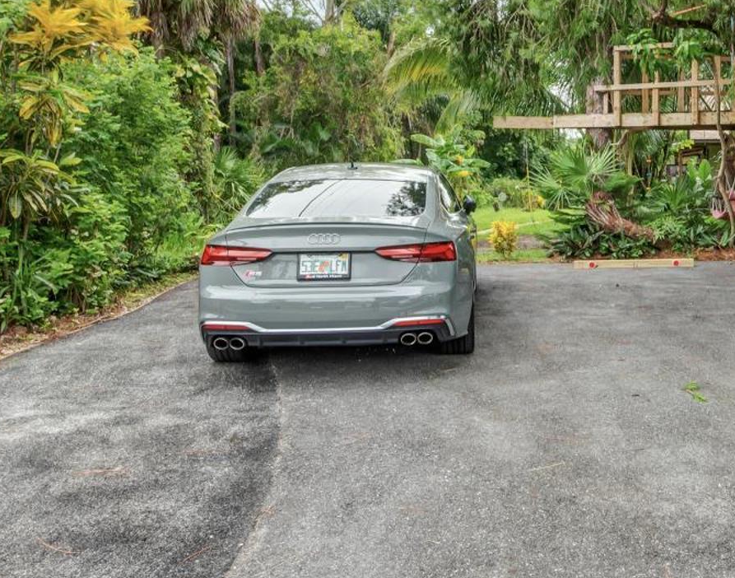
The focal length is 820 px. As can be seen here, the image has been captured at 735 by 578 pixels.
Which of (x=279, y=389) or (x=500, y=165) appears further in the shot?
(x=500, y=165)

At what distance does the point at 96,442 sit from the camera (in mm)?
4919

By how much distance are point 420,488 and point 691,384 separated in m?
2.58

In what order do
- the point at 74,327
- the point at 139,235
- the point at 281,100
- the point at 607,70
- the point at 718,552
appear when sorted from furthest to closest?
the point at 281,100 → the point at 607,70 → the point at 139,235 → the point at 74,327 → the point at 718,552

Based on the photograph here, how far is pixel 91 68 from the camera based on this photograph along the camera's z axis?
26.4 feet

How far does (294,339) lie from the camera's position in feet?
18.6

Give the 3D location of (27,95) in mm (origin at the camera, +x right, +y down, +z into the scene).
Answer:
(-2782, -1619, 6757)

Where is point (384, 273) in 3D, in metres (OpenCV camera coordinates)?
(0.13, -0.12, 5.60)

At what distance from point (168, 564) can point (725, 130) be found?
12.3 meters

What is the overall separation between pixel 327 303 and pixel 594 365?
7.31 ft

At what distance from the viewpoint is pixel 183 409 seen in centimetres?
549

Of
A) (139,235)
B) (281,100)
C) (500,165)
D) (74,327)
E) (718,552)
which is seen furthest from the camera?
(500,165)

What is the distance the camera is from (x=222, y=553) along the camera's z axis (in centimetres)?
361

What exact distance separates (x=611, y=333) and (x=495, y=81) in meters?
9.73

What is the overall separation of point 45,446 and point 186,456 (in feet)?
2.72

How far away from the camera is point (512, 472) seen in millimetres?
4313

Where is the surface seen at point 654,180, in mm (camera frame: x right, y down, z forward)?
(6396, -2424, 17556)

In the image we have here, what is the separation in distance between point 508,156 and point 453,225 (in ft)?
103

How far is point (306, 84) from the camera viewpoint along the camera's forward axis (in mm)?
21044

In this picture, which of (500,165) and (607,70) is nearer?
(607,70)

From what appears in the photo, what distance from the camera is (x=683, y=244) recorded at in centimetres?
1381

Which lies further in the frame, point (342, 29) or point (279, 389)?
point (342, 29)

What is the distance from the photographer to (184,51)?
1572cm
